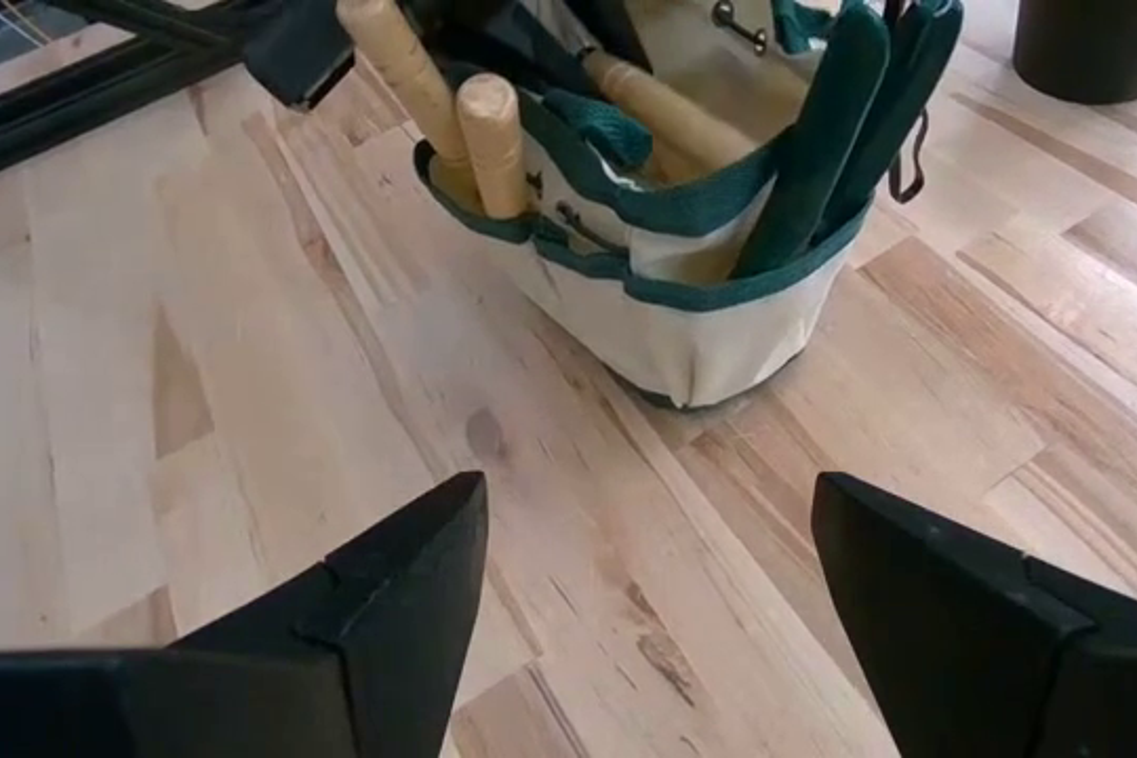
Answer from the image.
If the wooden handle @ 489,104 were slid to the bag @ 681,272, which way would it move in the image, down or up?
down
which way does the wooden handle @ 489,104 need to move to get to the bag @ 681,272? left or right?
right
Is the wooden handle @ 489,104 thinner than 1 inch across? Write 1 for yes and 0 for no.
1
